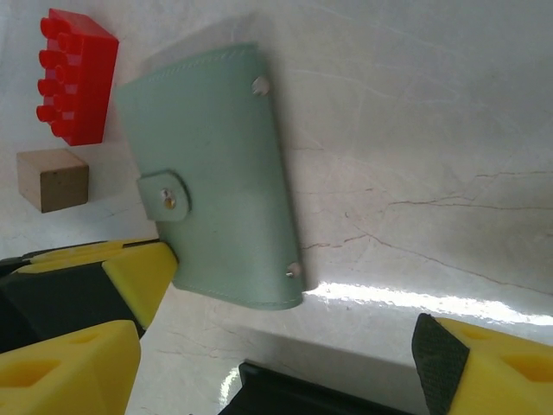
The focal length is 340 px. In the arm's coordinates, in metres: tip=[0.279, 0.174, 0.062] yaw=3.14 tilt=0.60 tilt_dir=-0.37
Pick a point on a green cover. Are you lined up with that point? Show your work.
Green cover: pixel (196, 123)
Going straight down, the gripper lands at: (348, 266)
Error right in the picture ≈ -0.057 m
Error up in the picture ≈ 0.057 m
Picture right, in the arm's axes = (cos(yaw), sin(yaw)) = (cos(3.14), sin(3.14)) = (-1.000, 0.002)
Picture up, in the arm's axes = (-sin(yaw), cos(yaw)) = (-0.002, -1.000)
Move = error right × picture right + error up × picture up = -0.057 × (-1.000, 0.002) + 0.057 × (-0.002, -1.000) = (0.057, -0.057) m
New position = tip + move = (0.279, 0.174) + (0.057, -0.057) = (0.336, 0.117) m
Length of the move = √(0.057² + (-0.057)²) = 0.081 m
Lined up (within 0.02 m)? 0.081 ≥ 0.02, so no
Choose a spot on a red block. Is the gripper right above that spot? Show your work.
Red block: pixel (78, 60)
Going straight down, the gripper lands at: (348, 266)
Error right in the picture ≈ -0.136 m
Error up in the picture ≈ 0.089 m
Picture right, in the arm's axes = (cos(yaw), sin(yaw)) = (cos(3.14), sin(3.14)) = (-1.000, 0.002)
Picture up, in the arm's axes = (-sin(yaw), cos(yaw)) = (-0.002, -1.000)
Move = error right × picture right + error up × picture up = -0.136 × (-1.000, 0.002) + 0.089 × (-0.002, -1.000) = (0.136, -0.089) m
New position = tip + move = (0.279, 0.174) + (0.136, -0.089) = (0.415, 0.085) m
Length of the move = √(0.136² + (-0.089)²) = 0.163 m
Lined up (within 0.02 m)? 0.163 ≥ 0.02, so no
